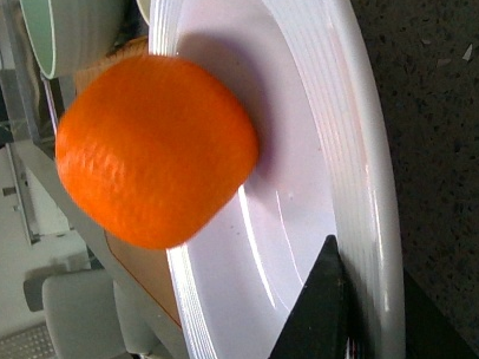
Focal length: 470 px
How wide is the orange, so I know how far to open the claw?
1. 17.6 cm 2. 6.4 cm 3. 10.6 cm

2.

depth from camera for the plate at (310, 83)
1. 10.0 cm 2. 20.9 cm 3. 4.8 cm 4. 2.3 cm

1.

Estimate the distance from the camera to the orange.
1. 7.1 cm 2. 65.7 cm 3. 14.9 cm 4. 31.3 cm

3.

